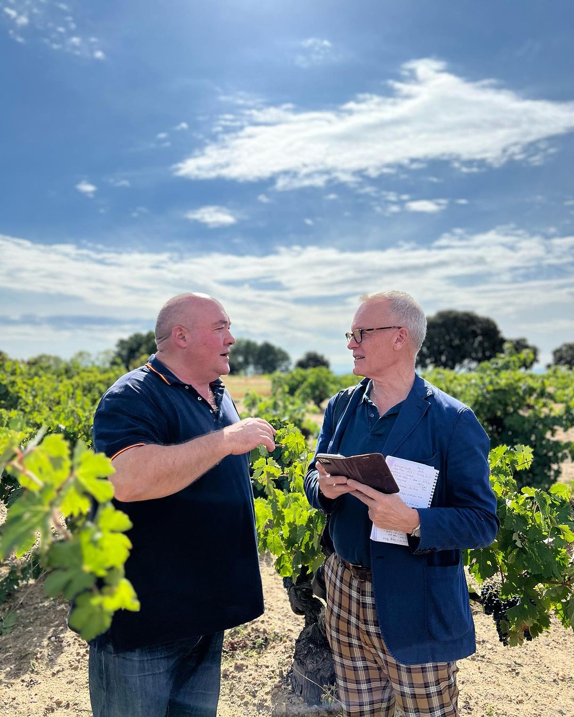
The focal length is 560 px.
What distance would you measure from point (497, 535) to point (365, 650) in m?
1.21

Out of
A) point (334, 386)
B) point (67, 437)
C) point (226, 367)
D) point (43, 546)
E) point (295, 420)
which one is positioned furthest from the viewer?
point (334, 386)

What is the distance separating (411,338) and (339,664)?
1.55 m

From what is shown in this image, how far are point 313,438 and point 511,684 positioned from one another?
28.3ft

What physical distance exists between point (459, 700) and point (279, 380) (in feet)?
63.4

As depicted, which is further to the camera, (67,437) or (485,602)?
(67,437)

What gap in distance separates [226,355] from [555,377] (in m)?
16.0

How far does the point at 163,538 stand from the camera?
7.01ft

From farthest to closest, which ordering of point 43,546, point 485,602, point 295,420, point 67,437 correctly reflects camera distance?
point 295,420 > point 67,437 > point 485,602 > point 43,546

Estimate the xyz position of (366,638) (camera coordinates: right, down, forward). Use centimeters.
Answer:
(35, 122, 245)

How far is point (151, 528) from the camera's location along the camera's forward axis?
83.7 inches

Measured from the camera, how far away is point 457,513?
87.7 inches

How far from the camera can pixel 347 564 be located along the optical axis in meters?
2.54

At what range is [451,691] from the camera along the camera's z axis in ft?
7.69

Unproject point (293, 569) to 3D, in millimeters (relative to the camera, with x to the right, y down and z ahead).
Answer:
(42, 1320, 3523)

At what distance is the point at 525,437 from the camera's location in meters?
9.16

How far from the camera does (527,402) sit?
9.45m

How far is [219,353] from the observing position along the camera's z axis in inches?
94.1

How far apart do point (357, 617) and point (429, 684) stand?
37 cm

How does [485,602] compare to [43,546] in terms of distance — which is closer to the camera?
[43,546]

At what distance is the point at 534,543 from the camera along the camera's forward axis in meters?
3.21

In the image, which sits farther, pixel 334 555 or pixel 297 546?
pixel 297 546

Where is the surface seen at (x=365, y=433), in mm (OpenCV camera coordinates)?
(351, 336, 2516)
